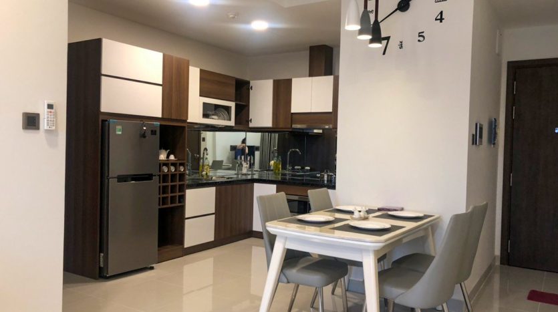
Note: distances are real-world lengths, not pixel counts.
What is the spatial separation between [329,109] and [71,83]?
2931 mm

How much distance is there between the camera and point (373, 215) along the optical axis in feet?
10.3

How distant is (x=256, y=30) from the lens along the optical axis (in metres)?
5.08

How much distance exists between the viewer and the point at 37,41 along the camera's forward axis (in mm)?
2406

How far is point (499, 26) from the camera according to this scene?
4.30m

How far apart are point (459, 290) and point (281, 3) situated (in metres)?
2.97

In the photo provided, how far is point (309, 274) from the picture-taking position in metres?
2.65

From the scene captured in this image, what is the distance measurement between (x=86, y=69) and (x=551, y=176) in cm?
475

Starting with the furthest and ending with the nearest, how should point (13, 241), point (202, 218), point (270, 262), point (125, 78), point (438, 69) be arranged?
point (202, 218), point (125, 78), point (438, 69), point (270, 262), point (13, 241)

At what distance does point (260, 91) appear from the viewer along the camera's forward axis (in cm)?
590

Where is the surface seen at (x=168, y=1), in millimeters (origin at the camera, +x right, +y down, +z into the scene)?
(-1059, -1482, 4102)

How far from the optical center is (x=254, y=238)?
559cm

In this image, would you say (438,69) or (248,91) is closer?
(438,69)

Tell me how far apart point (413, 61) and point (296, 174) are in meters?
2.90

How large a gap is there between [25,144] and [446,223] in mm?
2917

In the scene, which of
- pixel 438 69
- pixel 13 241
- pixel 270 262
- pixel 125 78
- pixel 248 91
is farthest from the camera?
pixel 248 91

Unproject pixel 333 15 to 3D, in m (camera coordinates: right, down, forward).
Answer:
(0.56, -1.45, 4.39)

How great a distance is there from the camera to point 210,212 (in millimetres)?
4957

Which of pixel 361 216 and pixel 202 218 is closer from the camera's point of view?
pixel 361 216

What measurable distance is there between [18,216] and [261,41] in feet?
13.0

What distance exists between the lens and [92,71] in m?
3.77

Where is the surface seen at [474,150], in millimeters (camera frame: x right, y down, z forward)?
(1566, -43, 3428)

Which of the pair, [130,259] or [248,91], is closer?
[130,259]
